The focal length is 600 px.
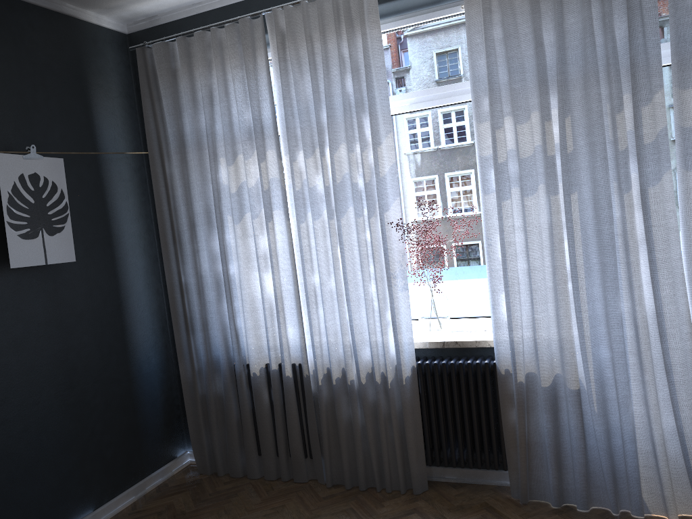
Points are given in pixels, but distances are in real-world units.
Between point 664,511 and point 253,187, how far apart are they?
8.95ft

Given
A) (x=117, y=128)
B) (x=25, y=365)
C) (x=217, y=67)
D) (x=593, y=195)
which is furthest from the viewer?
(x=117, y=128)

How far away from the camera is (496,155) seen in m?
2.94

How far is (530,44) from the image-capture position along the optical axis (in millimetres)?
2869

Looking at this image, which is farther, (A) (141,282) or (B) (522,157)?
(A) (141,282)

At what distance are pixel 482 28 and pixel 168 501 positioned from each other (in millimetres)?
3199

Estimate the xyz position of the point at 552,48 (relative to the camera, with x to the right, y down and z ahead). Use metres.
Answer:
(0.98, -1.04, 2.83)

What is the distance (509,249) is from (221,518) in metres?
2.15

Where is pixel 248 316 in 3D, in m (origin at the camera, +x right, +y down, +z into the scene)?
(-0.60, 0.29, 3.66)

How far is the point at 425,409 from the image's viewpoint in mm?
3330

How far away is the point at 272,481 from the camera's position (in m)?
3.75

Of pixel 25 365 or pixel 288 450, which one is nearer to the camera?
pixel 25 365

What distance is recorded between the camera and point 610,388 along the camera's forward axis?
2.91m

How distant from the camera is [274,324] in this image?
12.0 feet

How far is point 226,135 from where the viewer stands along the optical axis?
3.56 meters

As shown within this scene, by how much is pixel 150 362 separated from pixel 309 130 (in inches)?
73.6

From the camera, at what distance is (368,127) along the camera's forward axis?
128 inches

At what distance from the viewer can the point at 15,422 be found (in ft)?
9.96

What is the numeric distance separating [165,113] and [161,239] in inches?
31.0

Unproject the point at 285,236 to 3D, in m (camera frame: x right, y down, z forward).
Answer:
(-0.36, -0.19, 3.53)

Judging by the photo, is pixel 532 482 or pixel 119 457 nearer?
pixel 532 482

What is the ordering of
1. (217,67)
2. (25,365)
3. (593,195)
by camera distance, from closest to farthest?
(593,195) → (25,365) → (217,67)

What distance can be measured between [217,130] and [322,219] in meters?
0.89
